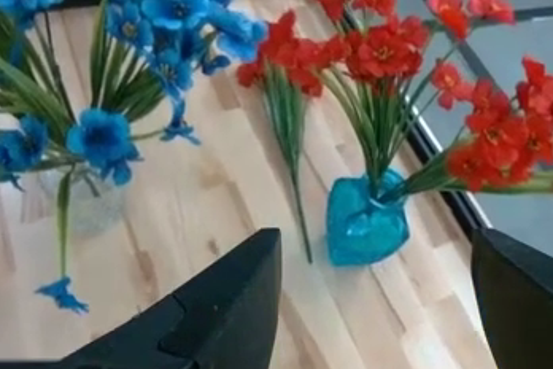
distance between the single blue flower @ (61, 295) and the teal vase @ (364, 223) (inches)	10
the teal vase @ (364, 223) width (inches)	3
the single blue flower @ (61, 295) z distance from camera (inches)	12
